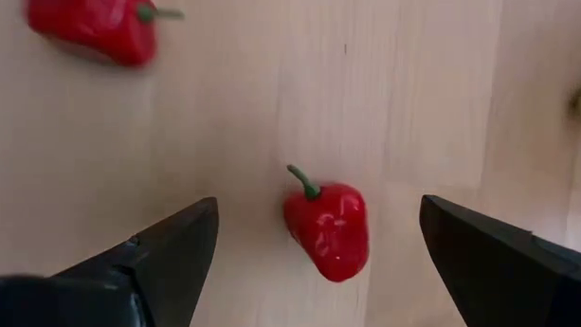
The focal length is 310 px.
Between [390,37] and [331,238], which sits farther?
[390,37]

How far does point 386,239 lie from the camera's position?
133 millimetres

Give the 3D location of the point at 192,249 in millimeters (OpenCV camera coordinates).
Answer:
(-27, 24, 86)

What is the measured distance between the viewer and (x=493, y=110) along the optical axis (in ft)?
0.458

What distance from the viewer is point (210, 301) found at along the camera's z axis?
12.1 cm

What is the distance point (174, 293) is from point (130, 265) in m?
0.019

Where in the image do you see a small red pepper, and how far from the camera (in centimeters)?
(329, 227), 10.3 centimeters

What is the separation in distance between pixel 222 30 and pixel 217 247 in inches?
3.29

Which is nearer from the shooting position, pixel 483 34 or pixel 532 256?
pixel 532 256

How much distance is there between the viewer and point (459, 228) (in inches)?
3.38

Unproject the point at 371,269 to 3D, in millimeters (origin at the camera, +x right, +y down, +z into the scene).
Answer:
(34, 45, 133)

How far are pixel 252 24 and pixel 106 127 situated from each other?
67 millimetres

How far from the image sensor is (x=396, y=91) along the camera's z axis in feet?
0.429

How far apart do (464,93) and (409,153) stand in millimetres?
37

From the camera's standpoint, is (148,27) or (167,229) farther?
(148,27)

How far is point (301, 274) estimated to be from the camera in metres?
0.127

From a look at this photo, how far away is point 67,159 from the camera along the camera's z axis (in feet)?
0.358

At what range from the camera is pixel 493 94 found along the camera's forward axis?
0.139 metres
